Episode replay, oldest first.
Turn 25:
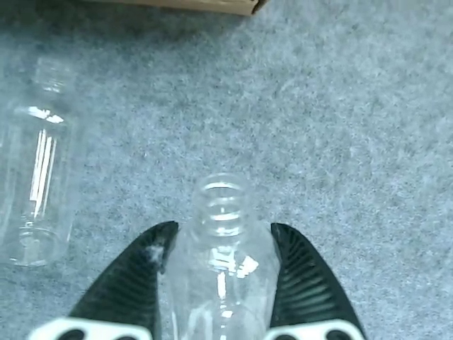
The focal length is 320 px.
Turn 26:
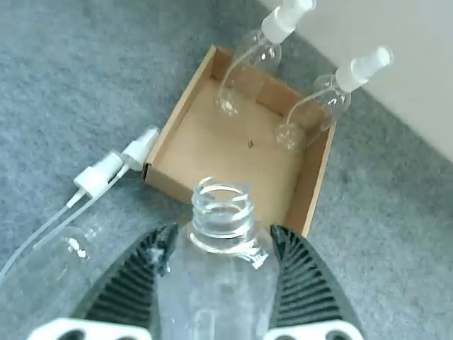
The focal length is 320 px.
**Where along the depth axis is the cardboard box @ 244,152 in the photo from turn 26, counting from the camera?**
The z-distance from the camera to the cardboard box @ 244,152 in the photo from turn 26 is 13 inches.

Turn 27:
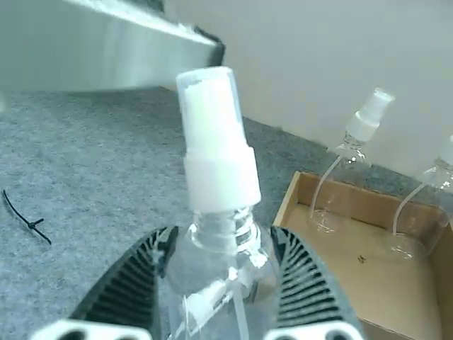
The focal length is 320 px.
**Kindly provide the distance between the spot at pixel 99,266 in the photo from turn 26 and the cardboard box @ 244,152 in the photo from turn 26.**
The straight-line distance between the spot at pixel 99,266 in the photo from turn 26 and the cardboard box @ 244,152 in the photo from turn 26 is 7 inches.

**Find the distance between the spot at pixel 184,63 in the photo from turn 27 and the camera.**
The distance between the lens and the spot at pixel 184,63 in the photo from turn 27 is 4 inches.

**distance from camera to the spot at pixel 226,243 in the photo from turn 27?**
Seen from the camera, the spot at pixel 226,243 in the photo from turn 27 lies at a depth of 4 inches.

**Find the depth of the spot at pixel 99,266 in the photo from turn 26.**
The z-distance from the camera to the spot at pixel 99,266 in the photo from turn 26 is 10 inches.

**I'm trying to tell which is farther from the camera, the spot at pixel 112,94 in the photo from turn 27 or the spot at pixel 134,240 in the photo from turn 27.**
From the camera's viewpoint, the farther of the spot at pixel 112,94 in the photo from turn 27 and the spot at pixel 134,240 in the photo from turn 27 is the spot at pixel 112,94 in the photo from turn 27.

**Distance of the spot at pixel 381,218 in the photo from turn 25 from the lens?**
The scene depth at the spot at pixel 381,218 in the photo from turn 25 is 8 inches.

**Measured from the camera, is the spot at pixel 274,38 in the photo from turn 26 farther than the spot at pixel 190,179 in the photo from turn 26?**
no

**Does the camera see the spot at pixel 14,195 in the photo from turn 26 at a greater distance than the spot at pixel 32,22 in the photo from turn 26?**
no

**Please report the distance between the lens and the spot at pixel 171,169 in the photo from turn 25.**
The depth of the spot at pixel 171,169 in the photo from turn 25 is 8 inches.

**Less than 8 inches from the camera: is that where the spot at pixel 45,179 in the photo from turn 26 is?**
no

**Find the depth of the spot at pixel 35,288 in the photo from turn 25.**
The scene depth at the spot at pixel 35,288 in the photo from turn 25 is 9 inches.

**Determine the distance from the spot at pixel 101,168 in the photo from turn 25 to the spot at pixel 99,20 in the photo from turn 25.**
As the crow flies, the spot at pixel 101,168 in the photo from turn 25 to the spot at pixel 99,20 in the photo from turn 25 is 3 inches.

